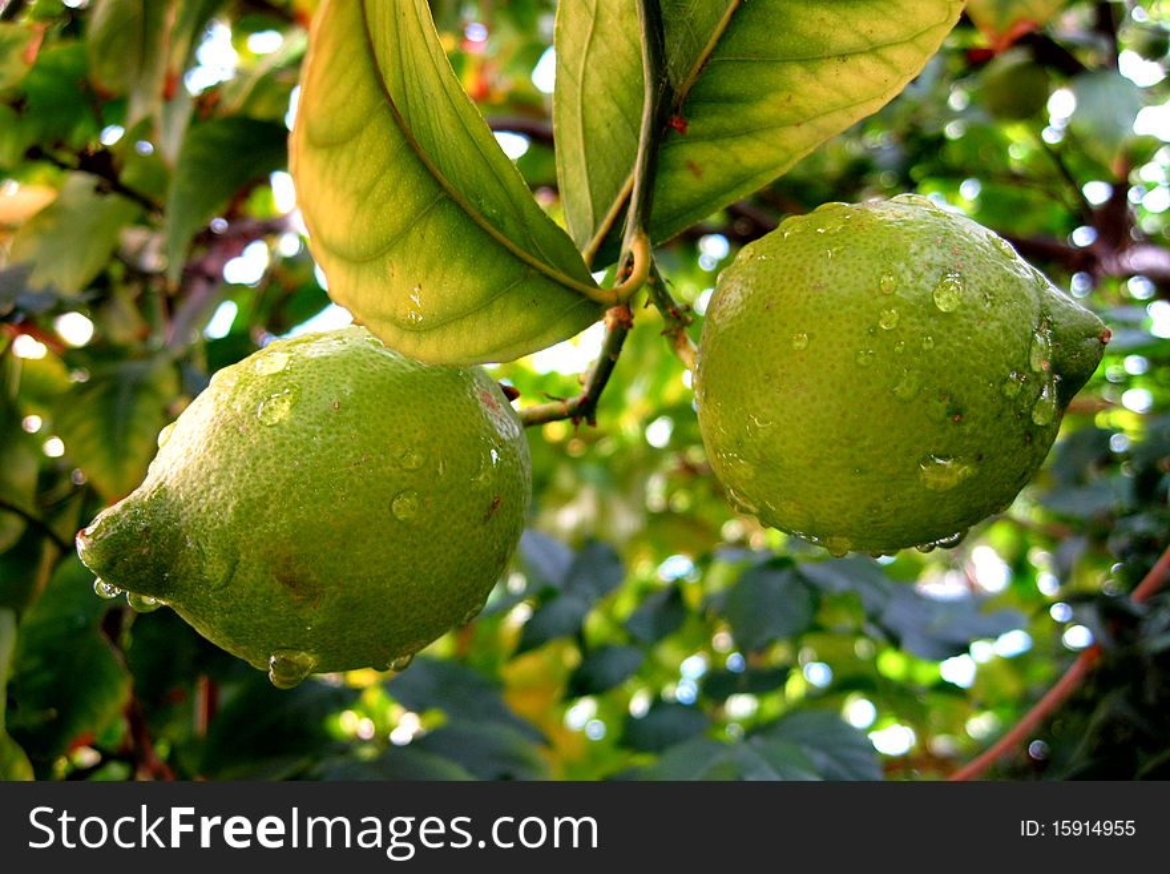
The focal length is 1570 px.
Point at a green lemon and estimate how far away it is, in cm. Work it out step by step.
Position in the image: (325, 507)
Opposite edges: (89, 567), (524, 451)
Size in pixels = sqrt((524 - 89)**2 + (567 - 451)**2) = 450 px
Physical size ~ 8.5 cm
Distance = focal length * physical size / size in pixels = 1570 * 8.5 / 450 = 29.7 cm
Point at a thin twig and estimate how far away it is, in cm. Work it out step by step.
Position in the image: (593, 378)
Opposite edges: (529, 427), (633, 314)
Size in pixels = sqrt((633 - 529)**2 + (427 - 314)**2) = 154 px
Physical size ~ 3.2 cm
Distance = focal length * physical size / size in pixels = 1570 * 3.2 / 154 = 32.6 cm
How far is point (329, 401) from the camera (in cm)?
29.6
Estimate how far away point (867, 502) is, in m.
0.298
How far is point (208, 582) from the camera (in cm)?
29.6
